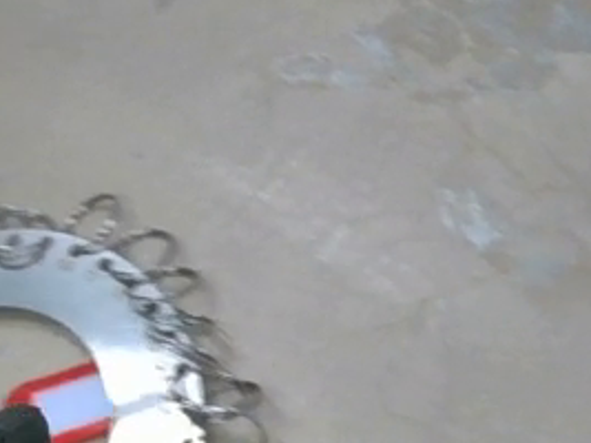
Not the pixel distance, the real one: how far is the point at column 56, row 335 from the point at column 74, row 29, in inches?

about 4.6 inches

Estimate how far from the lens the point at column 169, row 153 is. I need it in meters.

about 0.323 meters

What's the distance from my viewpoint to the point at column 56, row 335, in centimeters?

about 30.1 centimeters

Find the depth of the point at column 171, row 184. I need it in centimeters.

about 31.7 centimeters

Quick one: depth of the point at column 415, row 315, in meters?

about 0.280 meters

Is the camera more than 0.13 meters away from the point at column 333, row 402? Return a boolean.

true

